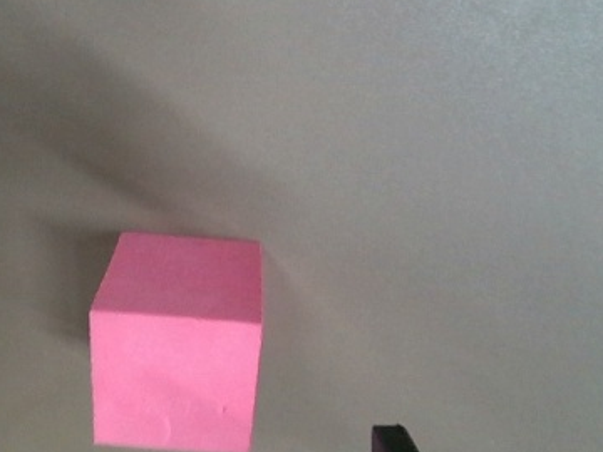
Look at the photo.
In the real world, how wide is the red block?

0.058 meters

Estimate the camera's range to the red block.

0.222 meters

